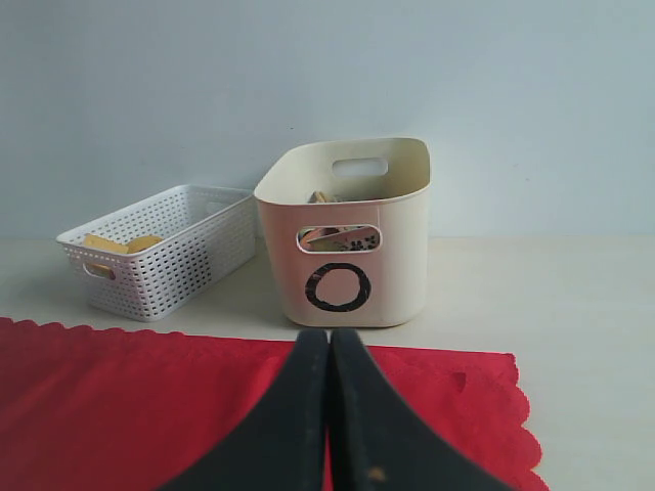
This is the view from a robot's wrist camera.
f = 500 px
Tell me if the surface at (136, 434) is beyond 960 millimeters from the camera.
nope
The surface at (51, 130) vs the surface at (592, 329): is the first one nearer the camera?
nope
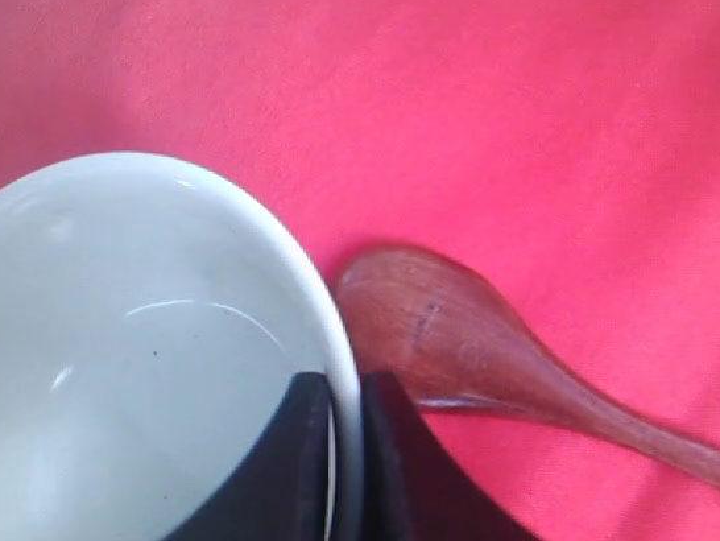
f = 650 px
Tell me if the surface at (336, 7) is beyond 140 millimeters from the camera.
yep
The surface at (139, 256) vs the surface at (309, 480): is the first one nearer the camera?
nope
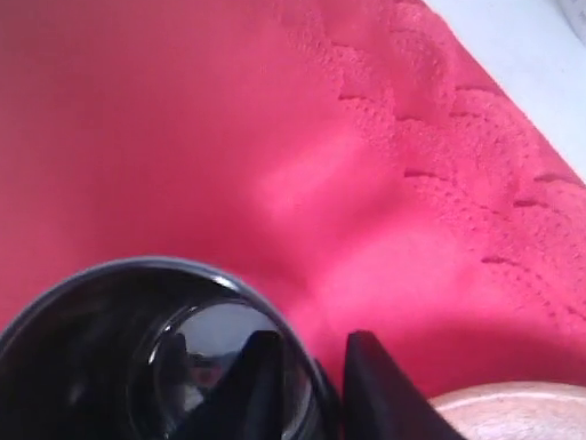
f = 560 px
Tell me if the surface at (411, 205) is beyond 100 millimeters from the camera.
yep
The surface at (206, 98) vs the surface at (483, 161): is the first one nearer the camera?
nope
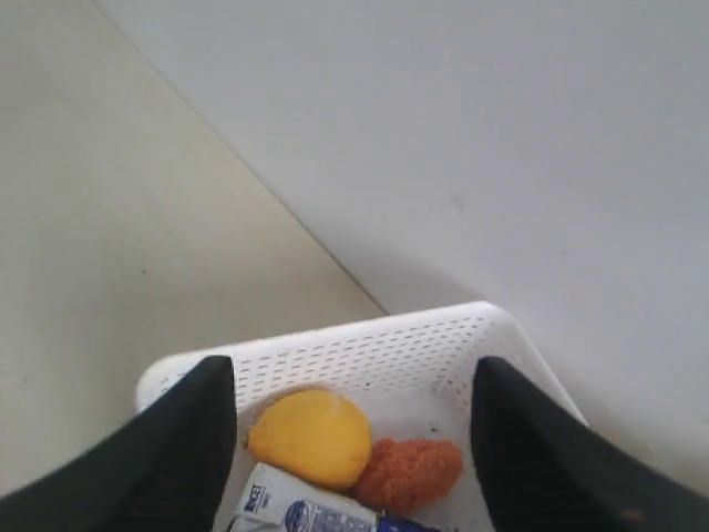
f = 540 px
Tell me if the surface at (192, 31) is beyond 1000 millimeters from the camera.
nope
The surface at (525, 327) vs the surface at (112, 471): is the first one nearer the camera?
nope
